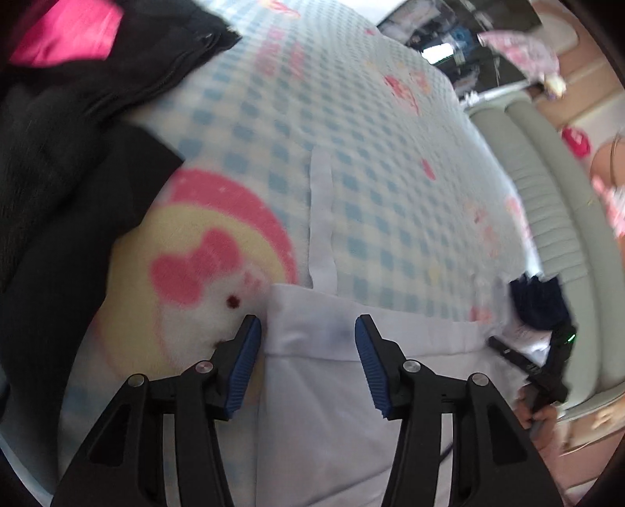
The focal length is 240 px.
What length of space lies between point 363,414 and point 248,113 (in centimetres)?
21.5

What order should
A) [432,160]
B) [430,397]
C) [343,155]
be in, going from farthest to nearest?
[432,160], [343,155], [430,397]

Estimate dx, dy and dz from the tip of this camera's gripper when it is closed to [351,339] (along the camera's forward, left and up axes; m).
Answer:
(0.001, -0.026, -0.012)

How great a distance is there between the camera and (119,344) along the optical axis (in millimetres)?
68

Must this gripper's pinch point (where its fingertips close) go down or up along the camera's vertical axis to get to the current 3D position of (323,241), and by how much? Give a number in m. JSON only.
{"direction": "up", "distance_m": 0.045}

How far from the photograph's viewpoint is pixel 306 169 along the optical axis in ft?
0.536

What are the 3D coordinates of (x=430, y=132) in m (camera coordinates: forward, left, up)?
(0.439, -0.280, 0.286)

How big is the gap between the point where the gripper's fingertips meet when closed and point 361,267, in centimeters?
5.5

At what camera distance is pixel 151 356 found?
0.075m

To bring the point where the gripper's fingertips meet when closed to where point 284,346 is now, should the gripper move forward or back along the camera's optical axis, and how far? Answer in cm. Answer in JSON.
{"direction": "back", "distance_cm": 2.2}

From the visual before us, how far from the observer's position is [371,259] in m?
0.169

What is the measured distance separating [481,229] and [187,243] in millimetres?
526

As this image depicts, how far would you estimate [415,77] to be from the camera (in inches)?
22.87

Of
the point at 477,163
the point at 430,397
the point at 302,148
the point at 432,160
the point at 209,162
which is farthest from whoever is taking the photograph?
the point at 477,163

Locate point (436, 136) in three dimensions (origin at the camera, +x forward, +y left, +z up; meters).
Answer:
(0.451, -0.303, 0.286)

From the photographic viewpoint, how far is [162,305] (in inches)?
3.33

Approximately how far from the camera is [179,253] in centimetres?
9.6

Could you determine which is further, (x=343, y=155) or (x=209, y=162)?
(x=343, y=155)

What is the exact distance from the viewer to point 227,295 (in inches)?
4.11

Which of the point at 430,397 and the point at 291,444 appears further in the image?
the point at 291,444

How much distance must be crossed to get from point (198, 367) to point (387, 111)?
39.7cm

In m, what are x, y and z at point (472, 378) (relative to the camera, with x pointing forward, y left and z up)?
(0.063, -0.059, -0.043)

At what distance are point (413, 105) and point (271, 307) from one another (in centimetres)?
60.0

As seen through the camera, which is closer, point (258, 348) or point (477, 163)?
point (258, 348)

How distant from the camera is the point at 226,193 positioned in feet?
0.397

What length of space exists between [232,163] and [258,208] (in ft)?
0.109

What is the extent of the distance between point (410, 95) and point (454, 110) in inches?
12.32
